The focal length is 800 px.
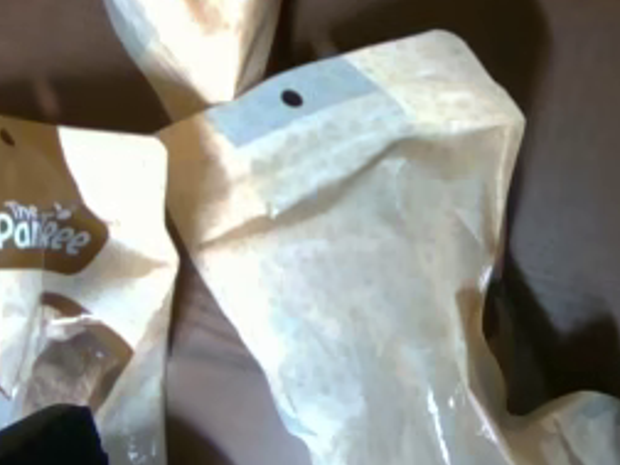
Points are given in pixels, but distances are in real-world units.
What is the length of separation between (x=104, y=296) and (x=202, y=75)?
0.09 meters

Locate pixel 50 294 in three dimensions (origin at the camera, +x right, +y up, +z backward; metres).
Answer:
(-0.091, -0.021, -0.317)

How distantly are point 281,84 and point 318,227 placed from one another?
5.1cm

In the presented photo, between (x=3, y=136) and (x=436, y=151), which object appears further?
(x=3, y=136)

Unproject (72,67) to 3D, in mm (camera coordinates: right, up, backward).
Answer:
(-92, 66, -339)

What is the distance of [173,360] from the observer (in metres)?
0.35

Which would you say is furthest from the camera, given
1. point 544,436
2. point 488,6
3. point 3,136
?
point 3,136

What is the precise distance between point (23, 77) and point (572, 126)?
0.22m

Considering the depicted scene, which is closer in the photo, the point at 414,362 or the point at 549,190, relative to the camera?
the point at 414,362

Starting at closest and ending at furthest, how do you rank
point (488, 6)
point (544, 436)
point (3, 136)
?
point (544, 436)
point (488, 6)
point (3, 136)

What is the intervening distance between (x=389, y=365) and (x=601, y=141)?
0.374 feet

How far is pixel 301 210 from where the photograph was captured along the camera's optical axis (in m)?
0.30

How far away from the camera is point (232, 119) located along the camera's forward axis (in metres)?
0.30

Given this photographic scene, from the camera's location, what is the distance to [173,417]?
0.35 m

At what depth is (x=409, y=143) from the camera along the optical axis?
269 mm

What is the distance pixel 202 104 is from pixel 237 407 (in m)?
0.13

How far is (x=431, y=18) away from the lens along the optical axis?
29.7 centimetres

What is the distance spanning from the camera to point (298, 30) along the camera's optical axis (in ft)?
1.02

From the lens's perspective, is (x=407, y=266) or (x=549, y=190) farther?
(x=549, y=190)

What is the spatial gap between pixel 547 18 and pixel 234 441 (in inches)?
8.38

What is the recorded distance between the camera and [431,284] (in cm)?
26.3

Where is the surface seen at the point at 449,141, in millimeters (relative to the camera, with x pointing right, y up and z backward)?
(46, 30, -261)

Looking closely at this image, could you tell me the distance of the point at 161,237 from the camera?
0.30 metres
